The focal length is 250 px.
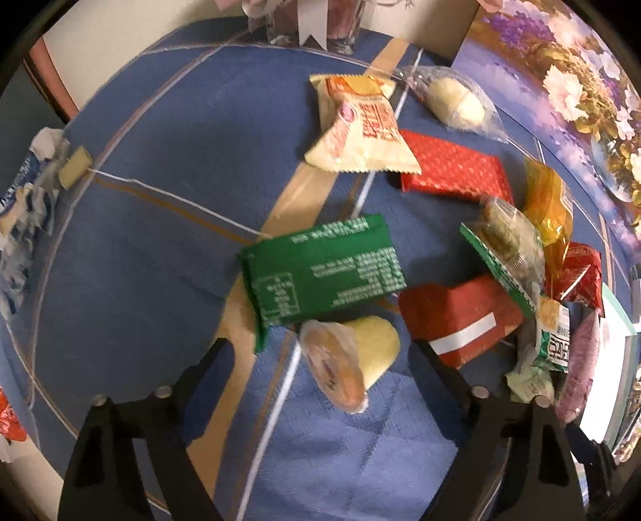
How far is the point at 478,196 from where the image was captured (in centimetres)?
14.9

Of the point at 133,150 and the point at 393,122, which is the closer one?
the point at 393,122

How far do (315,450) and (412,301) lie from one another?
0.100 meters

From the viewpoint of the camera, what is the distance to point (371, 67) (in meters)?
0.190

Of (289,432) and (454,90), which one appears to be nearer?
(289,432)

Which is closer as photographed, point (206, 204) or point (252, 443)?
point (252, 443)

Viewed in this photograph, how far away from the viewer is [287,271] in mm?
110

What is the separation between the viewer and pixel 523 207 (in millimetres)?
150

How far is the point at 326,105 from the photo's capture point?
137 millimetres

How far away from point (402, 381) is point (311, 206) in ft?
0.377

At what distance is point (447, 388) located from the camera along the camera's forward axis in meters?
0.072

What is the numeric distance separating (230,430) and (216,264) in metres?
0.095

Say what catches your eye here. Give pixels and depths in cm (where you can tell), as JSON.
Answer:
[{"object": "blue tablecloth", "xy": [160, 200], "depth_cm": 13.8}, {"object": "small jelly cup", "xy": [349, 361], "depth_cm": 8.7}, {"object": "crumpled blue-and-white wrapper", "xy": [24, 209]}, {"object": "green packet", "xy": [321, 269], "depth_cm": 11.0}]

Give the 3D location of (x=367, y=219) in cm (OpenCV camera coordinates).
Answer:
(2.4, -2.8, 11.8)

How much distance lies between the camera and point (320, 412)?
0.117m

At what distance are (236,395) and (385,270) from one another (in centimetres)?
10.1

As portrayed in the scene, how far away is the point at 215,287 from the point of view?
128mm

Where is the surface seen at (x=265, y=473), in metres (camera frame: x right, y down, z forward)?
(-0.031, 0.114, 0.105)
